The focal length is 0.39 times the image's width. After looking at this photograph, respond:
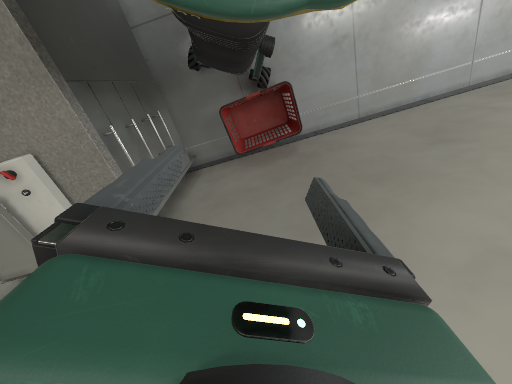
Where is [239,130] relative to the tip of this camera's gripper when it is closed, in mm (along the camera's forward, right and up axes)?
(1301, -107, 410)

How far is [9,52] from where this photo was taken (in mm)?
501

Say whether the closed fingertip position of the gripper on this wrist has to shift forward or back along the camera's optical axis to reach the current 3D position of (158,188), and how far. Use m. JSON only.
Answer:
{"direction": "back", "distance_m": 0.057}

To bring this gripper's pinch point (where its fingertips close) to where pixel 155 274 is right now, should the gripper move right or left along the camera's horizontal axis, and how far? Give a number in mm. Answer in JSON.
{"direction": "left", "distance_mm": 18}

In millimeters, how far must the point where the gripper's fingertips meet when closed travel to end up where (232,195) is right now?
827

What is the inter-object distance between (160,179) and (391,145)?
111.6 centimetres

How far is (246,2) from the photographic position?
11.67 inches

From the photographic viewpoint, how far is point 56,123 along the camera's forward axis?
57.5cm

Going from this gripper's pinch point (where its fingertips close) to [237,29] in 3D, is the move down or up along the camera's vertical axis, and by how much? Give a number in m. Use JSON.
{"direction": "up", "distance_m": 0.413}

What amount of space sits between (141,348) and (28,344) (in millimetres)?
17

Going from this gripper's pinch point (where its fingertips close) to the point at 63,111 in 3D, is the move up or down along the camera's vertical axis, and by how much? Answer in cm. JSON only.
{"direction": "up", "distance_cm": 19.6}

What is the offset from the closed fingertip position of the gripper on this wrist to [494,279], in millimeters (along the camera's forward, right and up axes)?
(207, 441, -174)

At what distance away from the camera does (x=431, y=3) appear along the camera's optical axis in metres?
1.211

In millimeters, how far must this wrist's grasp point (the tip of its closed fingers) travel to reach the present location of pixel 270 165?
1028

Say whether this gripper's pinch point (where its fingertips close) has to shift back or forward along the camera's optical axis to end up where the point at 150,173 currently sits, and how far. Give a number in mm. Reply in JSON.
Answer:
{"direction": "back", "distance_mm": 65}

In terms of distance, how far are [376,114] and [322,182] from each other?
155.4 cm

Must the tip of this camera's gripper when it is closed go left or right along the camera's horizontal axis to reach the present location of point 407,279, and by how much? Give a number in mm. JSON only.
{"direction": "right", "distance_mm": 59}

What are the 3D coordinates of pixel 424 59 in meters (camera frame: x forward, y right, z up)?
(1.334, 1.045, 0.822)

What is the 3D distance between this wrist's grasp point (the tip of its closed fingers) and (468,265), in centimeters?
51.7

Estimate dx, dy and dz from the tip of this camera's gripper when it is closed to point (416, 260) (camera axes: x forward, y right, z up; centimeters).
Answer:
(28.2, 35.5, -16.3)
